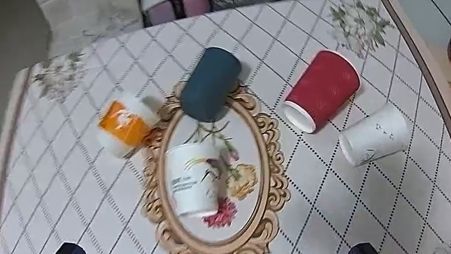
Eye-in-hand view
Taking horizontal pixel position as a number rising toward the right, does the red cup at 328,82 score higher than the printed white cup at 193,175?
Yes

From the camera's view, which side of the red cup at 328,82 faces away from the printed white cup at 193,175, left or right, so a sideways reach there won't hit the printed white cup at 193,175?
Right

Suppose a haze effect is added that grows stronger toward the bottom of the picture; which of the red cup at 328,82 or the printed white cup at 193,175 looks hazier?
The printed white cup

